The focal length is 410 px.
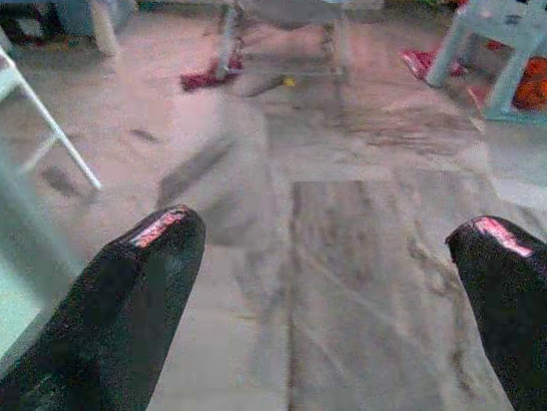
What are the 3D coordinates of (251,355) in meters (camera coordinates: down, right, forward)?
(0.305, -0.043, 0.830)

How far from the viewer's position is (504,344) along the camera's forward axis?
0.08m

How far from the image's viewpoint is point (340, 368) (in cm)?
81.6

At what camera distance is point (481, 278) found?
88mm

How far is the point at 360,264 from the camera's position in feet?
3.22

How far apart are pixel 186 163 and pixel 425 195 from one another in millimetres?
699

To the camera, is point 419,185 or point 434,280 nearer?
point 434,280

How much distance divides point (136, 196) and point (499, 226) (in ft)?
3.60

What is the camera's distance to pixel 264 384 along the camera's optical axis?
2.602 feet

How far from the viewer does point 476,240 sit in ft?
0.30

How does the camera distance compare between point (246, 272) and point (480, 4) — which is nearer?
point (246, 272)

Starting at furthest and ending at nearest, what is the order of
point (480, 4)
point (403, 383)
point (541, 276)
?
1. point (480, 4)
2. point (403, 383)
3. point (541, 276)

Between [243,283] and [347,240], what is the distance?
287mm

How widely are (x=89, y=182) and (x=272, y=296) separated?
0.61 m

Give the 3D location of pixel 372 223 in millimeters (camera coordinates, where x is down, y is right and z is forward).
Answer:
(47, 264, 1071)

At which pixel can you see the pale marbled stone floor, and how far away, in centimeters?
(372, 273), 96.6 centimeters

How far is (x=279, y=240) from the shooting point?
1.02 meters

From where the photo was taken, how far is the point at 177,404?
0.76m
